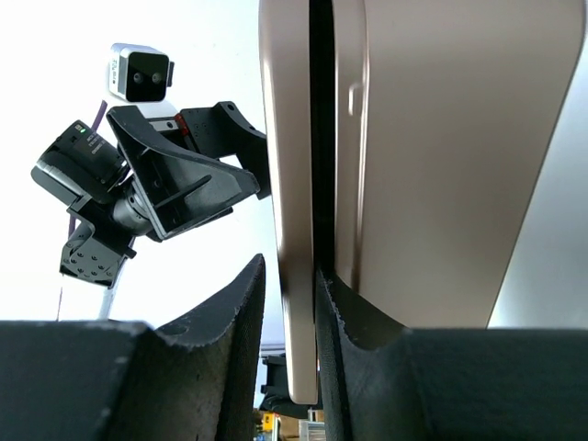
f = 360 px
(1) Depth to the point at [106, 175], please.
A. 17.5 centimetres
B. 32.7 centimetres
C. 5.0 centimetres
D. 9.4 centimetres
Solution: B
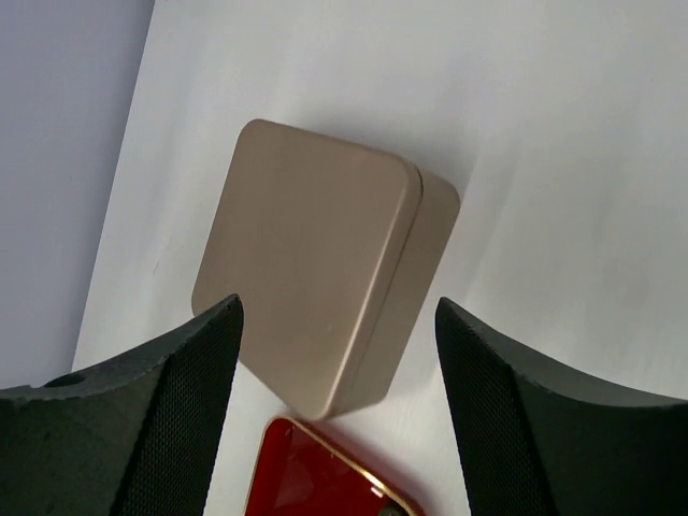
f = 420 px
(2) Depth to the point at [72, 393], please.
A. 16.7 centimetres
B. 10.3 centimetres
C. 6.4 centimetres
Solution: C
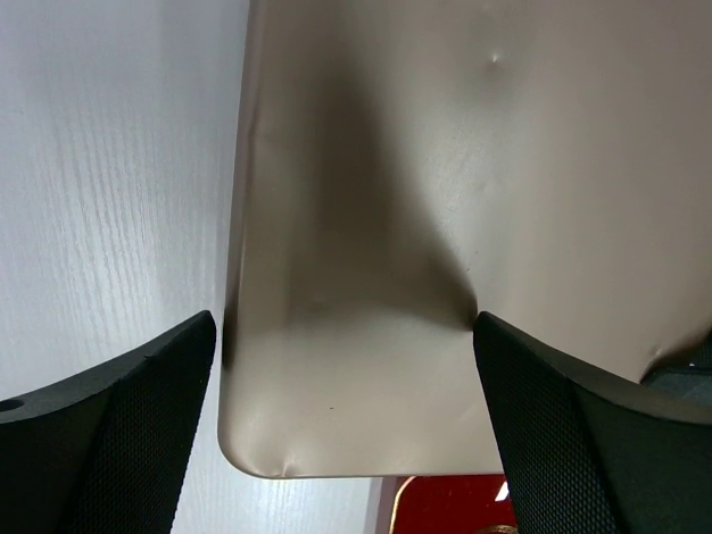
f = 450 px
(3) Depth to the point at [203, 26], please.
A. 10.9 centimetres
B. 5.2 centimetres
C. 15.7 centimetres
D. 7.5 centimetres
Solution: C
